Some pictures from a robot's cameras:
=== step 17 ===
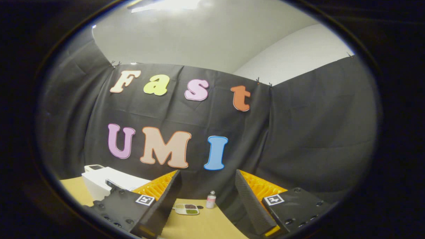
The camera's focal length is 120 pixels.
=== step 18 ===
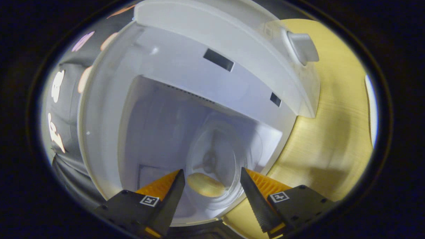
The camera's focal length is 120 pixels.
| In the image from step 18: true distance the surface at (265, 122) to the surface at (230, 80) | 6.4 cm |
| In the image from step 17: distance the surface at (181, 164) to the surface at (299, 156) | 85.1 cm |
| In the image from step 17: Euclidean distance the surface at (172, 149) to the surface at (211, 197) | 49.0 cm |
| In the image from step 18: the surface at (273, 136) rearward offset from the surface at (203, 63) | 7.7 cm |
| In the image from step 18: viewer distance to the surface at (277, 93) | 9.7 cm |
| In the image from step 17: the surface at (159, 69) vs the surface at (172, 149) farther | The surface at (159, 69) |
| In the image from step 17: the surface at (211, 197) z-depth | 61.1 cm |
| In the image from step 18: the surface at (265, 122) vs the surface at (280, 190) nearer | The surface at (280, 190) |
